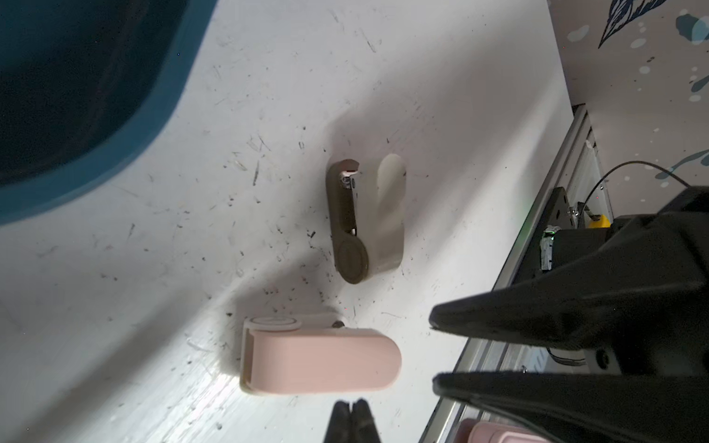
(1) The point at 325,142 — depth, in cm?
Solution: Depth: 18.4 cm.
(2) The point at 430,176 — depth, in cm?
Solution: Depth: 25.0 cm.
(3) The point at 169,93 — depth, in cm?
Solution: Depth: 7.4 cm.
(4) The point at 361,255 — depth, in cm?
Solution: Depth: 16.7 cm.
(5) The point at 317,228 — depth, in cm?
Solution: Depth: 17.8 cm.
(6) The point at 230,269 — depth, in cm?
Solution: Depth: 14.4 cm.
